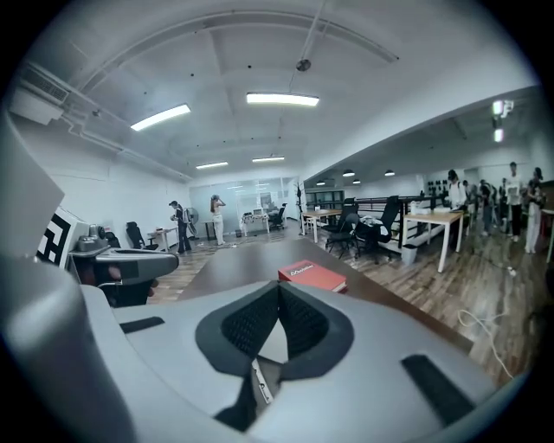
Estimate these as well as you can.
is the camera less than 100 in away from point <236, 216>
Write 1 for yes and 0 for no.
0
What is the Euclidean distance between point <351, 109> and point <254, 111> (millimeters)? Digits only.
2267
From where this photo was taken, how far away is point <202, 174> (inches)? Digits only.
197
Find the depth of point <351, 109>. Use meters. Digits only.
2.14
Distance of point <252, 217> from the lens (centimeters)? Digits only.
462
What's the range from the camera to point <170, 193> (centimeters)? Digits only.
397
